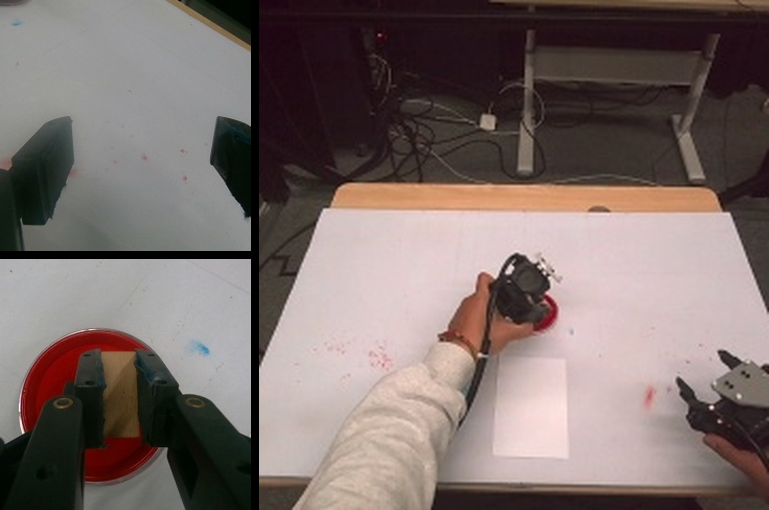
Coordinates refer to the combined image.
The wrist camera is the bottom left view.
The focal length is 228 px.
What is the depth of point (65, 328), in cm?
13.9
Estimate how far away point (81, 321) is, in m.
0.139
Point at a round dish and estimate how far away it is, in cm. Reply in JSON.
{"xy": [46, 376], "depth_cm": 11.9}
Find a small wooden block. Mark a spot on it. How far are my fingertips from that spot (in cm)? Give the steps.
Where the fingertips would meet: at (115, 374), depth ≈ 10.8 cm
Small wooden block: at (121, 396), depth ≈ 10.3 cm
Forward = object depth − fingertip depth = 10.3 − 10.8 = -0.5 cm
Right of the fingertips ≈ 0.3 cm
Down from the fingertips ≈ 1.0 cm
Distance = √(forward² + right² + down²) = √((-0.5)² + 0.3² + 1.0²) = 1.2 cm
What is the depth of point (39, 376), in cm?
11.8
